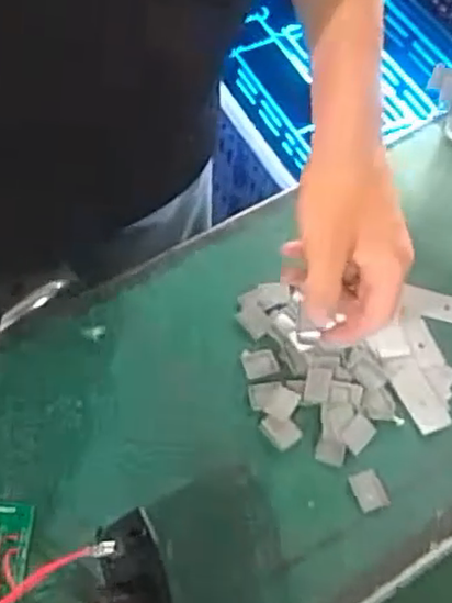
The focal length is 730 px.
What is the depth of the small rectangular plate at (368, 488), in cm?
47.6
